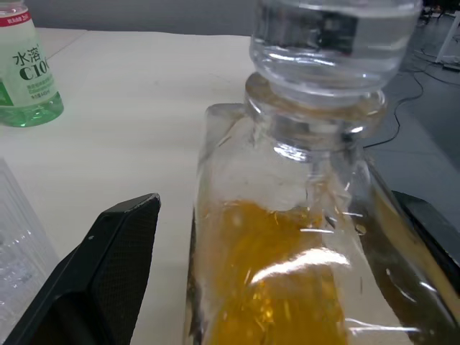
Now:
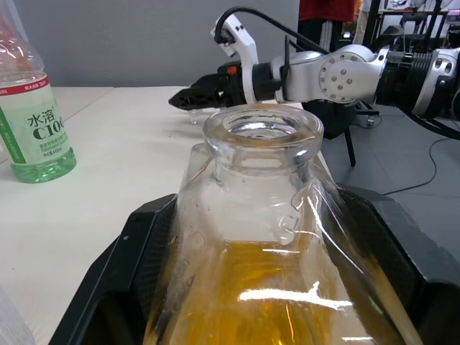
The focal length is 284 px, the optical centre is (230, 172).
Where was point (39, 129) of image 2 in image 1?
[25, 68]
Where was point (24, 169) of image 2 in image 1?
[9, 112]
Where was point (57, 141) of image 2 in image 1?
[45, 83]
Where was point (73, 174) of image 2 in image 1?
[62, 119]
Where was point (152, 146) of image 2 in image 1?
[141, 92]
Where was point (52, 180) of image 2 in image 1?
[40, 124]
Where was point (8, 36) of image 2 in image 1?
out of view
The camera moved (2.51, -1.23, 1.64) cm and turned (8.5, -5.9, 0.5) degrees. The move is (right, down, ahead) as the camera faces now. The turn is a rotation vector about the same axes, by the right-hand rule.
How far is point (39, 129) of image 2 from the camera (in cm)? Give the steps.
Same point in image 1: (25, 68)
Lens distortion: small
Corrected for the turn = (25, 68) rotated by (-8.5, 5.9, -0.5) degrees = (73, 120)
Shift in x = 73 - 39 = 34 px
Pixels from centre = 73 - 230 = -157 px
Depth = (focal length * move right - pixels from centre * move ahead) / shift = (284 * 2.51 - (-157) * 1.64) / 34 = (712.84 - (-257.48)) / 34 = 970.32 / 34 = 28.5 cm
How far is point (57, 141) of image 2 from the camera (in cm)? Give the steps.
Same point in image 1: (45, 83)
Lens distortion: small
Corrected for the turn = (45, 83) rotated by (-8.5, 5.9, -0.5) degrees = (89, 133)
Shift in x = 89 - 57 = 32 px
Pixels from centre = 89 - 230 = -141 px
Depth = (focal length * move right - pixels from centre * move ahead) / shift = (284 * 2.51 - (-141) * 1.64) / 32 = (712.84 - (-231.24)) / 32 = 944.08 / 32 = 29.5 cm
